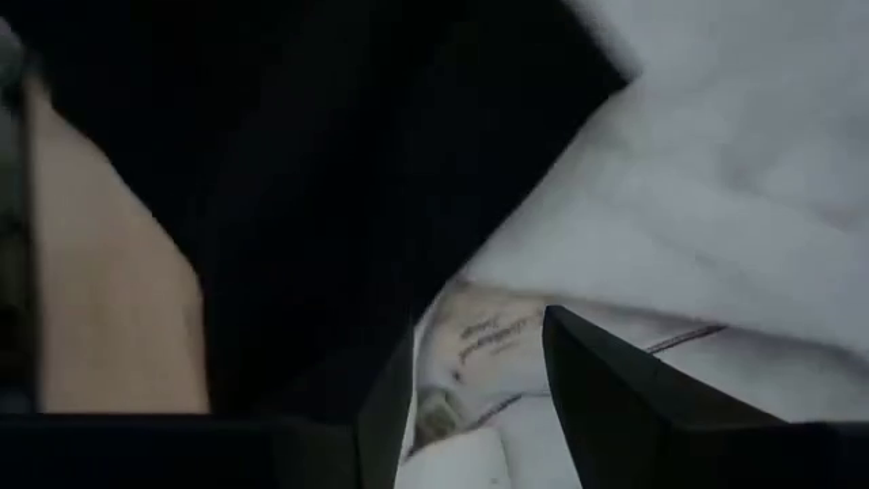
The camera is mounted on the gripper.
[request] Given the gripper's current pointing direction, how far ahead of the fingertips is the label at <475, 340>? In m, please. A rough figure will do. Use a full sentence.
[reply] Ignoring sideways offset, the label at <475, 340> is ahead of the fingertips along the gripper's pointing direction by 0.10 meters.
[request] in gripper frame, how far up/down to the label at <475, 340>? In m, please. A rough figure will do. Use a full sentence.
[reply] In the gripper frame, the vertical correction needed to align with the label at <475, 340> is 0.07 meters down.
